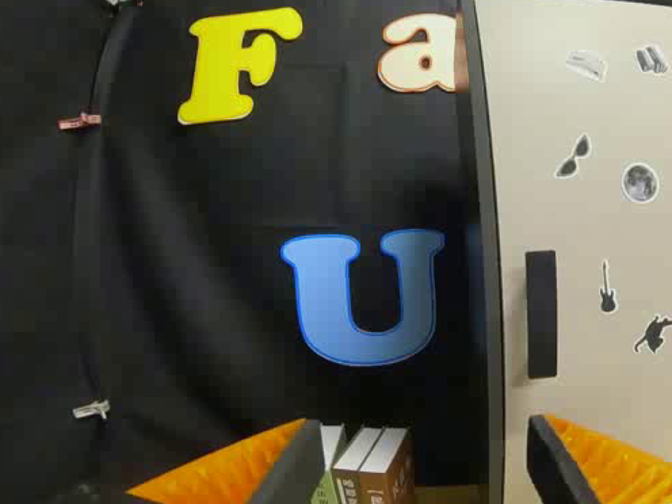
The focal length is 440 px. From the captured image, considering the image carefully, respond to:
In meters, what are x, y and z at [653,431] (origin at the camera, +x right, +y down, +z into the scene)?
(0.351, 0.253, 0.363)

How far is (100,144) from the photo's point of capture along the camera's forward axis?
815 mm

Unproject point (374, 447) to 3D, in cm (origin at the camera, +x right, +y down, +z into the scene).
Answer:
(4.3, 33.2, 58.5)

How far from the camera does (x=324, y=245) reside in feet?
2.775

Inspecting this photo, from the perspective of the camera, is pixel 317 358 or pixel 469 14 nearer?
pixel 469 14

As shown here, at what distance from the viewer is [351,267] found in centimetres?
84.7

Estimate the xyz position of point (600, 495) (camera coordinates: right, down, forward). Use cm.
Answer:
(6.1, 7.2, 7.7)

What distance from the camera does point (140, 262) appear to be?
2.725ft

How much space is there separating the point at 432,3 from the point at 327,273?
0.736 metres

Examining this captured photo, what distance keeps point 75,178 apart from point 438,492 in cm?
106.9

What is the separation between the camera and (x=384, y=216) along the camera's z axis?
2.753 feet

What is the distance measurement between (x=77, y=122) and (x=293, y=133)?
1.585 feet

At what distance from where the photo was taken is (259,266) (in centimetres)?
85.3

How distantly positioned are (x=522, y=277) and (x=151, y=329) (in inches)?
29.03

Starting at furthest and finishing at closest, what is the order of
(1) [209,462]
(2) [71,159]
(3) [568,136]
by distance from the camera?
(2) [71,159]
(3) [568,136]
(1) [209,462]

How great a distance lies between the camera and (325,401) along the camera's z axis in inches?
33.58

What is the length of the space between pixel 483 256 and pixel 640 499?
14.16 inches

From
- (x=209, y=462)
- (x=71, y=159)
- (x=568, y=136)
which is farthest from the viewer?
(x=71, y=159)

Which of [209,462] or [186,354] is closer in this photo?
[209,462]

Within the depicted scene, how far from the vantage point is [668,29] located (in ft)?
1.106

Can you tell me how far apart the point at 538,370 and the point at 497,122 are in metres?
0.278

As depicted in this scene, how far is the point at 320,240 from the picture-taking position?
846 millimetres
